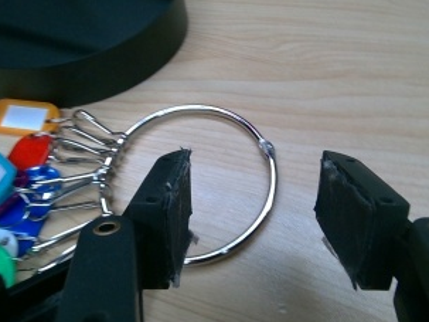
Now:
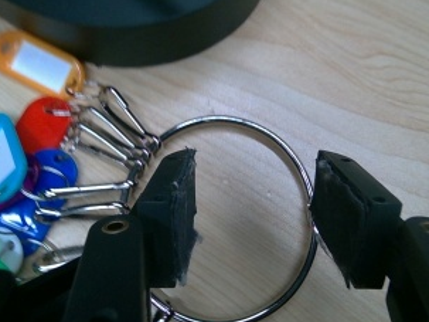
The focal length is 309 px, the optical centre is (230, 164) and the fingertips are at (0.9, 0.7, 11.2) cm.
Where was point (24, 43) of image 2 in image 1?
[10, 106]
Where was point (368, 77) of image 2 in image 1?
[281, 58]
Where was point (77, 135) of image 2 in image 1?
[58, 152]
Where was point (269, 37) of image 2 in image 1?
[198, 56]
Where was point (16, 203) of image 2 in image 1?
[8, 209]
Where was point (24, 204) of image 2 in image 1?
[15, 211]
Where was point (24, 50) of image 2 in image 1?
[10, 111]
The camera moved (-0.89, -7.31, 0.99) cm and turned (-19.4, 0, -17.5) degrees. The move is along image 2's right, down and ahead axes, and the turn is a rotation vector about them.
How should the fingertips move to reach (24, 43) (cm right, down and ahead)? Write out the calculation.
In image 1: (10, 106)
Lens distortion: small
With the camera's turn undone = (10, 106) rotated by (19.4, 0, 17.5) degrees = (21, -94)
Parallax in y = -94 − 43 = -137 px
Pixels from centre = -94 − 164 = -258 px
Depth = (focal length × move down − pixels from centre × move ahead) ÷ parallax = (309 × (-7.31) − (-258) × 0.99) ÷ (-137) = (-2258.79 − (-255.42)) ÷ (-137) = -2003.37 ÷ (-137) = 14.6 cm
Right of the camera = (x − centre x) × depth ÷ focal length = (24 − 230) × 14.6 ÷ 309 = -9.7 cm
Down from the camera = (y − centre y) × depth ÷ focal length = (43 − 164) × 14.6 ÷ 309 = -5.7 cm
Offset = (right, down, depth) − fingertips = (-9.7, -5.7, 14.6) − (0.9, 0.7, 11.2) = (-10.6, -6.4, 3.4) cm
Is that point where the fingertips would close? no
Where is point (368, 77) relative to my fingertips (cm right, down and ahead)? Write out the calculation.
In image 1: (281, 58)
Lens distortion: small
With the camera's turn undone = (281, 58) rotated by (19.4, 0, 17.5) degrees = (344, -52)
Parallax in y = -52 − 77 = -129 px
Pixels from centre = -52 − 164 = -216 px
Depth = (focal length × move down − pixels from centre × move ahead) ÷ parallax = (309 × (-7.31) − (-216) × 0.99) ÷ (-129) = (-2258.79 − (-213.84)) ÷ (-129) = -2044.95 ÷ (-129) = 15.9 cm
Right of the camera = (x − centre x) × depth ÷ focal length = (368 − 230) × 15.9 ÷ 309 = 7.1 cm
Down from the camera = (y − centre y) × depth ÷ focal length = (77 − 164) × 15.9 ÷ 309 = -4.5 cm
Offset = (right, down, depth) − fingertips = (7.1, -4.5, 15.9) − (0.9, 0.7, 11.2) = (6.2, -5.2, 4.7) cm
Is that point where the fingertips would close? no
